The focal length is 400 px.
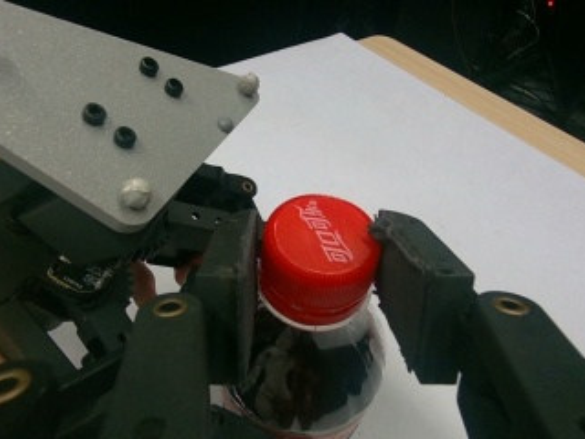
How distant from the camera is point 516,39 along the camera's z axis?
1706 mm

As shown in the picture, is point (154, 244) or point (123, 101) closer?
point (123, 101)

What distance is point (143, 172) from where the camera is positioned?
90 mm

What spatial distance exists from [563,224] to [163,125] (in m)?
0.383

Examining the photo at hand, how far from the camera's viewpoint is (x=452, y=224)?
1.161 feet

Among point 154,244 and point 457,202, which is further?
point 457,202

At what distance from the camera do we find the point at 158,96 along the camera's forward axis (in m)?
0.100

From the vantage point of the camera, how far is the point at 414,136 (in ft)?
1.430

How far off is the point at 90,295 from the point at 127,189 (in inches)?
1.97

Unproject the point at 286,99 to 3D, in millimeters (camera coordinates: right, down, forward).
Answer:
(-8, -140, 465)

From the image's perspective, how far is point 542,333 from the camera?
0.203 feet

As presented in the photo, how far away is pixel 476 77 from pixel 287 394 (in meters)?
1.762

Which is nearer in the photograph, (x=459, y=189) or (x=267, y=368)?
(x=267, y=368)

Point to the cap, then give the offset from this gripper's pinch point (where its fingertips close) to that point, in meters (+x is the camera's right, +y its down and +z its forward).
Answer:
(317, 258), offset (-0.001, 0.002, -0.025)

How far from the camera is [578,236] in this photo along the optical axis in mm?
352

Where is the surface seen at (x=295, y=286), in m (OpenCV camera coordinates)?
(0.001, 0.014, 0.087)

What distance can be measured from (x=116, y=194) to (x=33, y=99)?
24 millimetres

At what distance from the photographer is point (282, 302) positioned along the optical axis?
91mm
